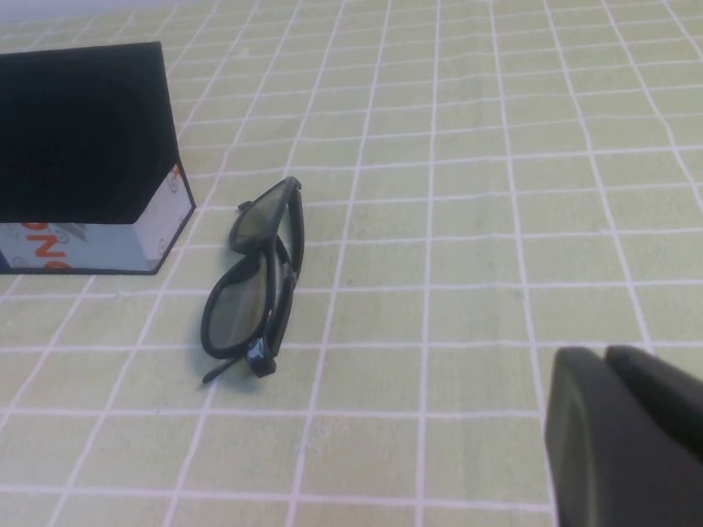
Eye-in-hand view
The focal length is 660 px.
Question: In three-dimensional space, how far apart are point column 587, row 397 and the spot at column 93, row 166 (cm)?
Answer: 36.8

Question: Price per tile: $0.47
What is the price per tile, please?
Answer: $0.47

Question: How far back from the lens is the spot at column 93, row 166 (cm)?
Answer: 40.1

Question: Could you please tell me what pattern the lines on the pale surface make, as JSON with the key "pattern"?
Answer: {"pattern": "grid"}

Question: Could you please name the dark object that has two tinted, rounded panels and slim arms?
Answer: A pair of sunglasses

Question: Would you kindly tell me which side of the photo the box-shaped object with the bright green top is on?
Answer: The left, but its top is black.

